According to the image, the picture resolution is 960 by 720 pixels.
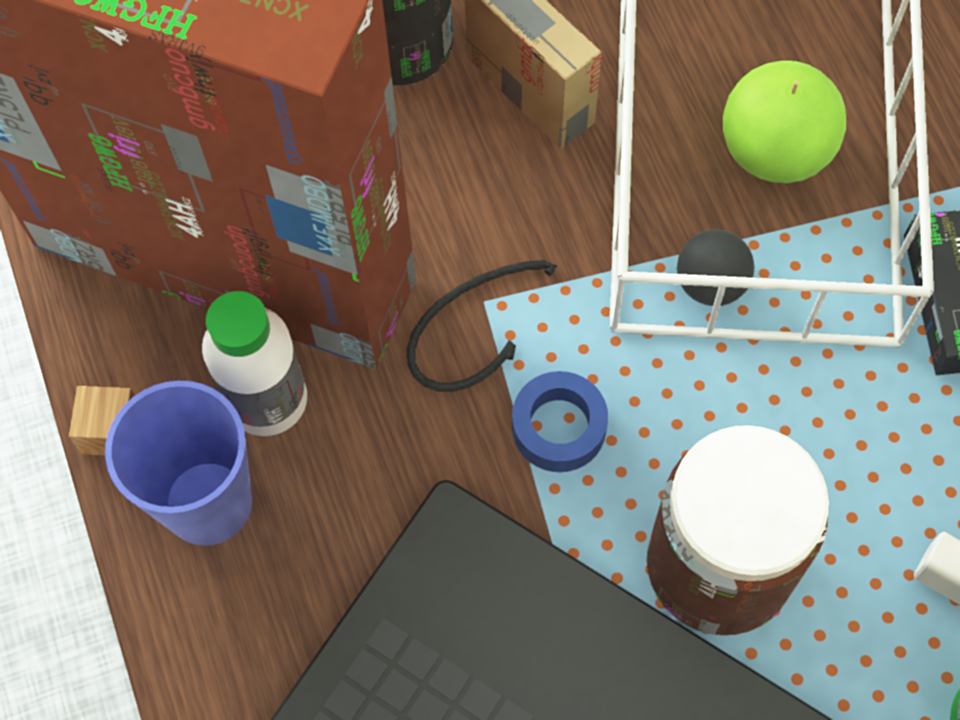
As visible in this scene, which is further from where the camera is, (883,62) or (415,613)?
(883,62)

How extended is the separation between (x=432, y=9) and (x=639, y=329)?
8.44 inches

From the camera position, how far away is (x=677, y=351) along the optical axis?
0.903 meters

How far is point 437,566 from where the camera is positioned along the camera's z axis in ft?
2.777

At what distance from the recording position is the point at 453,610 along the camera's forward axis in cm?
83.8

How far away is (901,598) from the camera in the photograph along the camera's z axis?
0.848 meters

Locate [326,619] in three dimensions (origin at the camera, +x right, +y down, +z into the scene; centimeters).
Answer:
(-8.1, 13.6, 84.9)

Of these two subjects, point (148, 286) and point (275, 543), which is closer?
point (275, 543)

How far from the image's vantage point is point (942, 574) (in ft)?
2.701

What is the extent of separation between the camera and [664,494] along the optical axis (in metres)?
0.768

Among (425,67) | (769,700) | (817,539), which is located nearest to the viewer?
(817,539)

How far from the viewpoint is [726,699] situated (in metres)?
0.818

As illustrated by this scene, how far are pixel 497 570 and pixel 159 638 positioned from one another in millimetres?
180

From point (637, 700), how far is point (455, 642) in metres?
0.097

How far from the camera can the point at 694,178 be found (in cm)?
94.5

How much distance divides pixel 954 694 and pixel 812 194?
294 millimetres

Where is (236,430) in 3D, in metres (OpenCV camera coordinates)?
(-0.121, 0.035, 0.801)
